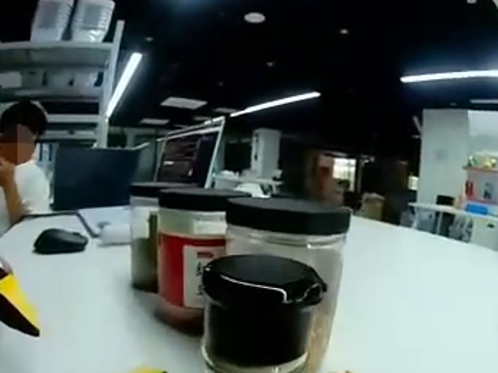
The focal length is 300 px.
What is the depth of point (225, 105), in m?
5.224
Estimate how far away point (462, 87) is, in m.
3.237
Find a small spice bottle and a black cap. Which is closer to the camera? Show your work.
Small spice bottle: pixel (264, 297), depth ≈ 8.4 cm
Black cap: pixel (290, 216), depth ≈ 17.4 cm
Depths: 8.4 < 17.4
Answer: small spice bottle
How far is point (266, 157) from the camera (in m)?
5.469
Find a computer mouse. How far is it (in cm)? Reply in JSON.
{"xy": [56, 239], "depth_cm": 43.2}
